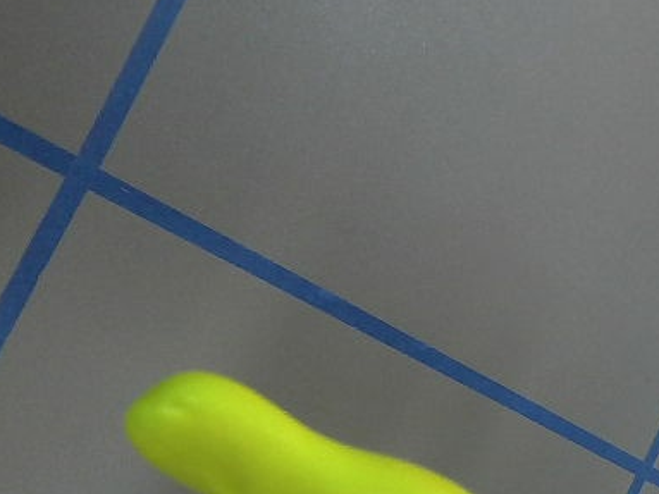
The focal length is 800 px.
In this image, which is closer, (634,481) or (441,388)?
(441,388)

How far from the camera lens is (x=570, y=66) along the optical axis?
0.441 m

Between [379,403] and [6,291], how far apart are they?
19.0 cm

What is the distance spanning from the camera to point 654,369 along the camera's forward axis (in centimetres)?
49.9

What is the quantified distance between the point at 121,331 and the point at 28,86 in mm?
108

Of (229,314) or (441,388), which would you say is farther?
(441,388)

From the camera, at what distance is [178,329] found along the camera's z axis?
1.212 feet

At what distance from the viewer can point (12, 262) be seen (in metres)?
0.338

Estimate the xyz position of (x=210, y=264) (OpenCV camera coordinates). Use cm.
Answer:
(-5.4, 0.8, 37.2)

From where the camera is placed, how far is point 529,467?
0.467 metres

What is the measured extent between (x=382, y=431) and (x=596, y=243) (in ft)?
0.556

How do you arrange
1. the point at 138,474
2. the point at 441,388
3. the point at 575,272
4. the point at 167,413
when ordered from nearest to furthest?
the point at 167,413
the point at 138,474
the point at 441,388
the point at 575,272

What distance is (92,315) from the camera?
0.353m

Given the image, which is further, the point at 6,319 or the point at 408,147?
the point at 408,147

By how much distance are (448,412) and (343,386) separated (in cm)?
6.9

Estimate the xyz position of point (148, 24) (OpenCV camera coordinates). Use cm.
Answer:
(-7.5, -9.3, 34.9)

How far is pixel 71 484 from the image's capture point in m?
0.358

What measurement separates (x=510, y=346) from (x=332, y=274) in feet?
0.399

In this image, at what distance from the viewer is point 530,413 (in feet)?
1.516

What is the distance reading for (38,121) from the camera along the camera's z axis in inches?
13.23

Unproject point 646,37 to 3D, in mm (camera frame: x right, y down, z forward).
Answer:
(182, -121, 459)

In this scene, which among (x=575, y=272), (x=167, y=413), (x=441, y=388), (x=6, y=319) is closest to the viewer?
(x=167, y=413)
